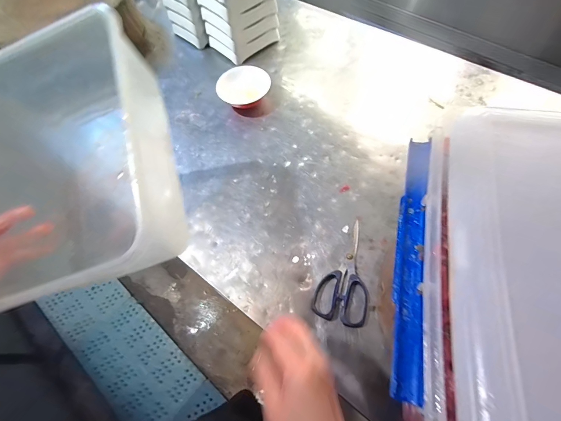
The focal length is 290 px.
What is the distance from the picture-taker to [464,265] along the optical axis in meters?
0.24

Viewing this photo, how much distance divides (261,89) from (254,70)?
0.06 m

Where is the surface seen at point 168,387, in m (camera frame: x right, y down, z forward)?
(-0.425, 0.669, 1.084)

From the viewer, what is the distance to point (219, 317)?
3.865 ft

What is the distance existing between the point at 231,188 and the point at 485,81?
64.2 centimetres

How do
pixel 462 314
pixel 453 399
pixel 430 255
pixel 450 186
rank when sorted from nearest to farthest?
pixel 453 399, pixel 462 314, pixel 430 255, pixel 450 186

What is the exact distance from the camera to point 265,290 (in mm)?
475

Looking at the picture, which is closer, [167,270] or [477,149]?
[477,149]

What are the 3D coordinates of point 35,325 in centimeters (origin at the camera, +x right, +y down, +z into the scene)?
(-96.6, 45.2, 113.4)

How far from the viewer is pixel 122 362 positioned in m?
1.11

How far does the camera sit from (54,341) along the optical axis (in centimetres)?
115.4

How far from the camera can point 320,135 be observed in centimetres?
61.6

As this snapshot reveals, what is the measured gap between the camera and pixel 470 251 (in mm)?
242

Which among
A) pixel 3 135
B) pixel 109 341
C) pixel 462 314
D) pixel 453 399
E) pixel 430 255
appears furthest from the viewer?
pixel 109 341

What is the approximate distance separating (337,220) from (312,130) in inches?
8.58

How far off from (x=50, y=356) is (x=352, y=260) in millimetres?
1305

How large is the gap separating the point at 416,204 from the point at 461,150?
2.79 inches

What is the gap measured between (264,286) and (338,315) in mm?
128

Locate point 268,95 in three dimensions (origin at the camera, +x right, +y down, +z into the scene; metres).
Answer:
(-0.029, -0.273, 0.680)

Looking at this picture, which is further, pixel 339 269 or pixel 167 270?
pixel 167 270

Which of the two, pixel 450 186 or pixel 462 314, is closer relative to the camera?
pixel 462 314

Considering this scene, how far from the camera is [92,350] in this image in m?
1.14

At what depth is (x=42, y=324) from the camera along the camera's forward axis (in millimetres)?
1150
